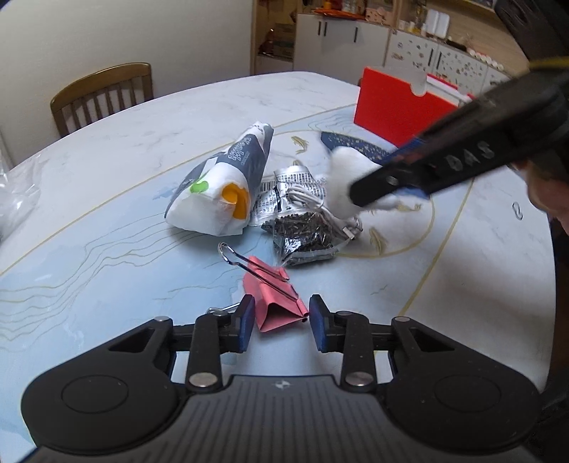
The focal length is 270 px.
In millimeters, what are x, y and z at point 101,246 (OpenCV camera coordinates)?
(-173, 9, 214)

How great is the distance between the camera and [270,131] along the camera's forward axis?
236 millimetres

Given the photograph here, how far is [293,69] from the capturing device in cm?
243.7

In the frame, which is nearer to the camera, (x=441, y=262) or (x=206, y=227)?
(x=206, y=227)

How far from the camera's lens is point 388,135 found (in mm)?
392

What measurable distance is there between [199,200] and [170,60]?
1168mm

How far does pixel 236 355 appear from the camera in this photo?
16.3 centimetres

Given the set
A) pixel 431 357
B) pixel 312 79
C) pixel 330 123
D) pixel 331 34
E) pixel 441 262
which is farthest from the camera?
pixel 331 34

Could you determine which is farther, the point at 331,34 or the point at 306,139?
the point at 331,34

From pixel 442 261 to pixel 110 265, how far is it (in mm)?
316

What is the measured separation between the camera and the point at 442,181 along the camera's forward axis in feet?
0.327

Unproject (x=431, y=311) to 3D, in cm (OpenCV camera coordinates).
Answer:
(12.6, 6.2, 19.3)

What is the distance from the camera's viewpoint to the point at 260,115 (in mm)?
423

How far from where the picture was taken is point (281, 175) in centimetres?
27.3

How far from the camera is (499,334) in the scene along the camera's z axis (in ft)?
0.571

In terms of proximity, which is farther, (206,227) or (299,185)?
(299,185)

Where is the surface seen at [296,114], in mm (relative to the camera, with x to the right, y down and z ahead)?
(26, -217, 437)

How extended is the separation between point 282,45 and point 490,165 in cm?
303.1

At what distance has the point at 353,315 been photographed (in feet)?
0.339

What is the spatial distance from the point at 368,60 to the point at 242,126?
6.926 ft

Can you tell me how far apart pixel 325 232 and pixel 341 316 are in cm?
11.5

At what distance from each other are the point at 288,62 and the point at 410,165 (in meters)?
2.953

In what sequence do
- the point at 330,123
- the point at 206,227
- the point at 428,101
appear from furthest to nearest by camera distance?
the point at 330,123
the point at 428,101
the point at 206,227
